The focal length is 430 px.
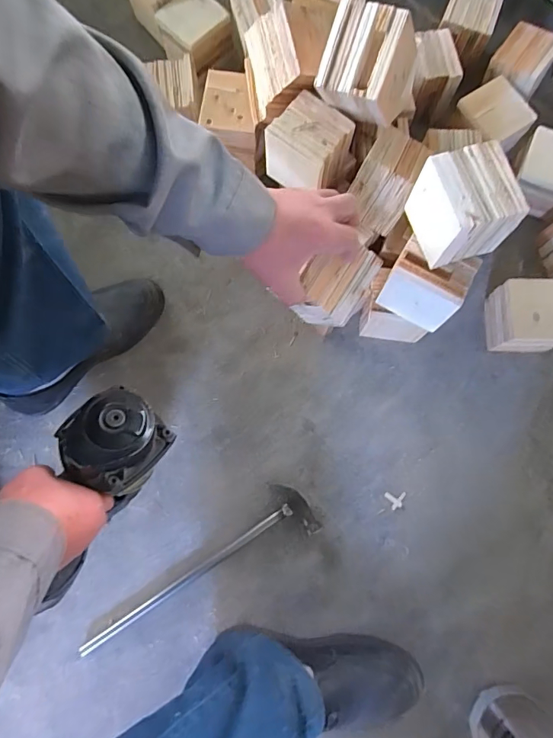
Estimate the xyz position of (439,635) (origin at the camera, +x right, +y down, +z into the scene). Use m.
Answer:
(0.225, 0.369, 0.590)

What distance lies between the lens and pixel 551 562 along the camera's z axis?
2.006 ft

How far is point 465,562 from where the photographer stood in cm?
60.6

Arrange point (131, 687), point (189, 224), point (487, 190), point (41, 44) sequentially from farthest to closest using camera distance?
point (131, 687), point (487, 190), point (189, 224), point (41, 44)

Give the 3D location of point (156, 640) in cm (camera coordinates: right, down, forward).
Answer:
(-16.9, 38.1, 59.9)

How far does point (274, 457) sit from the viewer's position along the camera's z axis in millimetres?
645

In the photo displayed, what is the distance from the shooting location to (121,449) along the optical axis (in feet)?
1.324

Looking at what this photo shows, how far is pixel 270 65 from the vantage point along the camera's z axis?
1.861 feet

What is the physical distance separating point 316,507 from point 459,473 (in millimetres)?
224

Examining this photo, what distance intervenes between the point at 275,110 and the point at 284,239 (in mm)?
303

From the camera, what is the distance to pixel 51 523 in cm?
36.6

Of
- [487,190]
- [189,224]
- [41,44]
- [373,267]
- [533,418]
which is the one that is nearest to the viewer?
[41,44]

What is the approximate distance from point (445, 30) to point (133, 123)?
702mm

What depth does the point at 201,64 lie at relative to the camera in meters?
0.776

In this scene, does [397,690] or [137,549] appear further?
[137,549]

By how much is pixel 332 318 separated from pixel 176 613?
0.467 meters

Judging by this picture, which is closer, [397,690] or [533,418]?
[397,690]

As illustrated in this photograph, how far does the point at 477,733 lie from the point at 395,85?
0.860 meters

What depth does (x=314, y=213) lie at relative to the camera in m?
0.420

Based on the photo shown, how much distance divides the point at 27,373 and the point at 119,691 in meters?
0.450

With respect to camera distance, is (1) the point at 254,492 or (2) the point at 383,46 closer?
(2) the point at 383,46

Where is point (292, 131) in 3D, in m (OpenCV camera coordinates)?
(0.021, -0.313, 0.561)

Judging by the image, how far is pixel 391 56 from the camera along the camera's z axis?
491 millimetres
